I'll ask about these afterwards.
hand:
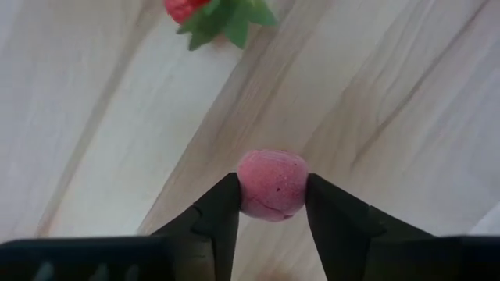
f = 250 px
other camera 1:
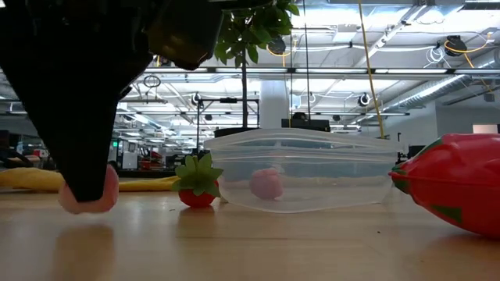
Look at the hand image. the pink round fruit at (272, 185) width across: 2.6 centimeters
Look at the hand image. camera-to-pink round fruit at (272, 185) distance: 9.8 centimeters
